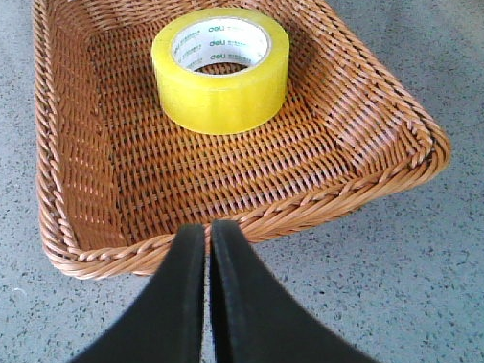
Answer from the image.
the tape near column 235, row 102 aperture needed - 0.102 metres
